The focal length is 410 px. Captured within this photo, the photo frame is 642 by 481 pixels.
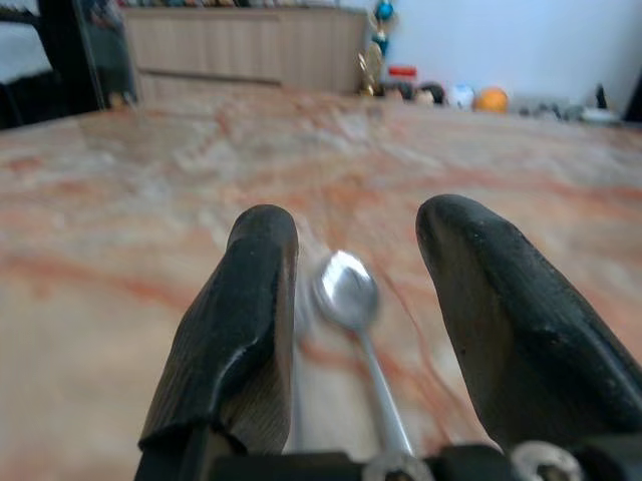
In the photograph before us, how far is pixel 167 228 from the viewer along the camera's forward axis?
354 mm

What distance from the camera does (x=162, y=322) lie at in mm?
251

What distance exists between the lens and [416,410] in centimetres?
19.9

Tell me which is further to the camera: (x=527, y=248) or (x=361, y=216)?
(x=361, y=216)

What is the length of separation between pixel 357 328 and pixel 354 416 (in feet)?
0.20

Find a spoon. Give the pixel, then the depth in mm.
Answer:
(345, 292), 266 mm

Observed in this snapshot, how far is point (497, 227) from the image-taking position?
0.07m

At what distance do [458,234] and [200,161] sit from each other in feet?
1.55

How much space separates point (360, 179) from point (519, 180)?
0.624ft

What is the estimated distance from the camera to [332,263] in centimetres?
28.8

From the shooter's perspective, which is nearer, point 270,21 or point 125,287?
point 125,287

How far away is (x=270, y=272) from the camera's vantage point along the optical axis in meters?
0.07

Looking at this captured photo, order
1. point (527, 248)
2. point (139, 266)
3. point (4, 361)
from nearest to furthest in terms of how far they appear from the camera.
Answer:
point (527, 248), point (4, 361), point (139, 266)

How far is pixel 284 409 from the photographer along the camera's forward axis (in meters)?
0.07

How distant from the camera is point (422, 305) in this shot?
0.884ft

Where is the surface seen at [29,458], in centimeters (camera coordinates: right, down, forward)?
(-12.6, 9.7, 17.4)

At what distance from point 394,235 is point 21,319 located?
27.7 cm

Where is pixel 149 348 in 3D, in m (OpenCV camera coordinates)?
(-0.098, 0.065, 0.232)
